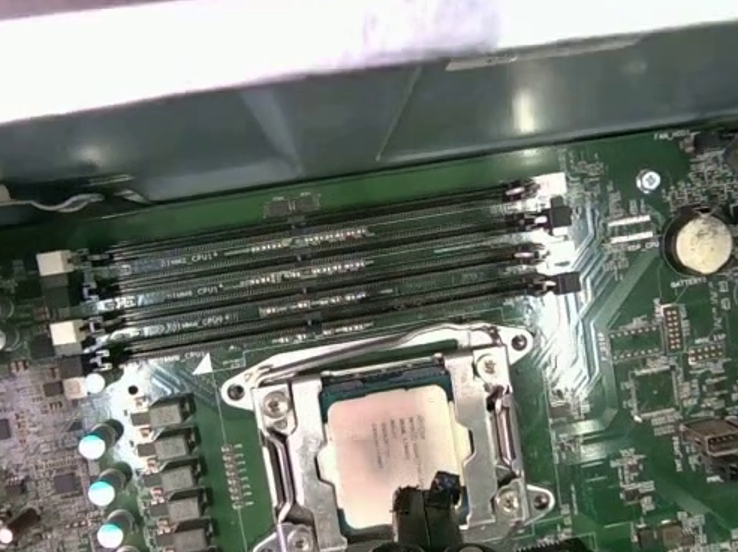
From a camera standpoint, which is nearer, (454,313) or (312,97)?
(312,97)

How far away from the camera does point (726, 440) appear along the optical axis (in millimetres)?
191

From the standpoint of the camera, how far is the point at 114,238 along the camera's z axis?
7.46 inches

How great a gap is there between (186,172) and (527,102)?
3.51 inches

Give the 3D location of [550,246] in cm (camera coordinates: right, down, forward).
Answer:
(5.6, -0.9, 18.2)

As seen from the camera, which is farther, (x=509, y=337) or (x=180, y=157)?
(x=509, y=337)

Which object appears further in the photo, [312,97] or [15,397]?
[15,397]

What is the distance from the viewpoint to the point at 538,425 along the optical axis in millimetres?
201

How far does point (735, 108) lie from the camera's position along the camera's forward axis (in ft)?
0.607

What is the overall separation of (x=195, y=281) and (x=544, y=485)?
0.136m

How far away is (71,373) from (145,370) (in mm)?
24

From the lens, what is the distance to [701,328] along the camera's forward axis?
0.203 meters

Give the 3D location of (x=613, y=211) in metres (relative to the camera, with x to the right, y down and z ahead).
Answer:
(0.083, -0.022, 0.199)

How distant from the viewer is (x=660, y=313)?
0.661 feet

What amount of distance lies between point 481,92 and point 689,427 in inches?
6.11

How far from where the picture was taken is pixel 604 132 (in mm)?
192

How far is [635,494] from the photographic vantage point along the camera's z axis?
0.667ft

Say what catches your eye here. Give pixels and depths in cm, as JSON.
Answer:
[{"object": "cpu", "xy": [385, 445], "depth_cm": 19.0}, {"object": "round coin battery", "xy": [693, 241], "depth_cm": 19.5}]
